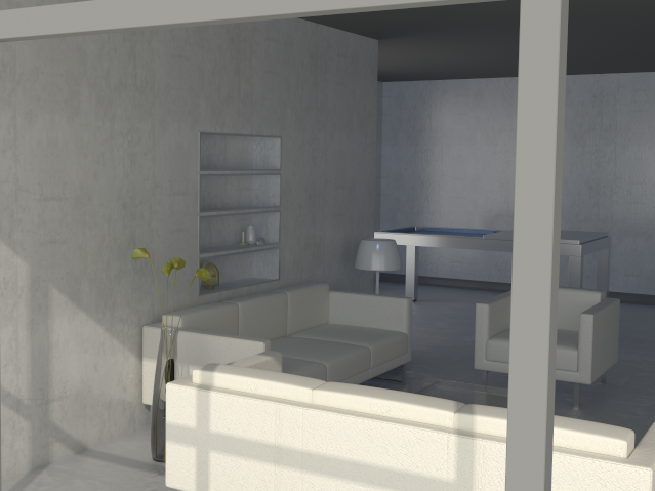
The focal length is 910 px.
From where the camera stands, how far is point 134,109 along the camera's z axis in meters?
4.85

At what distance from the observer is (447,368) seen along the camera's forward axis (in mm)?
6763

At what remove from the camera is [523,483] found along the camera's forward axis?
1.17 meters

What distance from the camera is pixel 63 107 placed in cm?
438

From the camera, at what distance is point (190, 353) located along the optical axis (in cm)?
483

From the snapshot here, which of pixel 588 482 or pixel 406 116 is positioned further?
pixel 406 116

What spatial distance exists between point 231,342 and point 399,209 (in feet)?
22.6

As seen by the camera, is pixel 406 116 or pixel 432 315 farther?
pixel 406 116

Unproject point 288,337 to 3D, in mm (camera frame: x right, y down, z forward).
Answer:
(-252, 592, 5848)

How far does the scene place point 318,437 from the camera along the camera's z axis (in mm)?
3389

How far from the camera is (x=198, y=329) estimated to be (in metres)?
5.08

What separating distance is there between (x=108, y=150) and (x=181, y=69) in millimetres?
785

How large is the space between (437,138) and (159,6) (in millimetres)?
9835

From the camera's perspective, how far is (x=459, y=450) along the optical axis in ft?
10.2

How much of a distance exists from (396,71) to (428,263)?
252 centimetres

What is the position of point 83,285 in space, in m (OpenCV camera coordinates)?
(-1.25, 0.20, 4.59)

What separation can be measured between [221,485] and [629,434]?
1564 mm

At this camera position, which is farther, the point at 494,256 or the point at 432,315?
the point at 494,256

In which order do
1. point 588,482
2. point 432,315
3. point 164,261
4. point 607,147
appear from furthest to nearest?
point 607,147 > point 432,315 > point 164,261 > point 588,482

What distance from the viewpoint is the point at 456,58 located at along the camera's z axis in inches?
344

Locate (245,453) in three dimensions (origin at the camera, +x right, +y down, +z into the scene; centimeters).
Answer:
(-32, 81, 355)

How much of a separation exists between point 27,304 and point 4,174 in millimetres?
634

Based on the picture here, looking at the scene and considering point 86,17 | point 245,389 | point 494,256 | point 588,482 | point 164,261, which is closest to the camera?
point 86,17
